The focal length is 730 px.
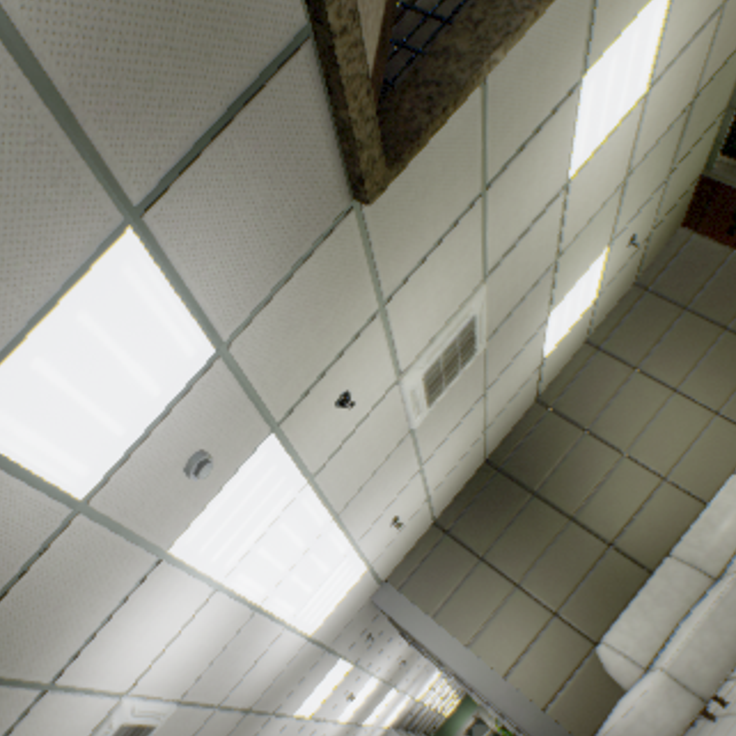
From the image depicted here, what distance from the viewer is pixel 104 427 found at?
120 inches

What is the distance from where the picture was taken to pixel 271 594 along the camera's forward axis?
19.5ft

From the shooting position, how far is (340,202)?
366 centimetres

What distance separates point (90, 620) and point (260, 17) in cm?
309

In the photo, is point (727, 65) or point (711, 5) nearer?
point (711, 5)

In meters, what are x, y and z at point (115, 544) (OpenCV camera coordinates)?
(-1.33, 0.93, 3.62)

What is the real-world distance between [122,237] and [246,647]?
461 centimetres

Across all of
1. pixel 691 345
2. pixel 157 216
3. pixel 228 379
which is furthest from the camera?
pixel 691 345

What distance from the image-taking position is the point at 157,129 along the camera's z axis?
8.19 feet

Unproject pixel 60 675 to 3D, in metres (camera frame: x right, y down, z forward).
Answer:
(-1.78, 1.78, 3.86)

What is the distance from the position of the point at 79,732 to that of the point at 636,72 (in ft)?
19.9

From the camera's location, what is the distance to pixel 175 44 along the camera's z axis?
239 centimetres

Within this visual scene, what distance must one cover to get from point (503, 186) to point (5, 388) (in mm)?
3608

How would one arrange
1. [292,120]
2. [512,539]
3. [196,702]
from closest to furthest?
[292,120]
[196,702]
[512,539]

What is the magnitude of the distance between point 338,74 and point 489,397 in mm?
5184

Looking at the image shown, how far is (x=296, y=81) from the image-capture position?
2.96 metres

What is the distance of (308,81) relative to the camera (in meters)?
3.01

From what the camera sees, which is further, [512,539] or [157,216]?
[512,539]

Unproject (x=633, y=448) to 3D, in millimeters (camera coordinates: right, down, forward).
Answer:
(3009, 996, 9158)

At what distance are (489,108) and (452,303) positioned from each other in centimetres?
152

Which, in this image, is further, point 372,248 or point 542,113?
point 542,113

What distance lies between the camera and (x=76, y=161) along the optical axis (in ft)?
7.51

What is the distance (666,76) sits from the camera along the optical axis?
6.52m
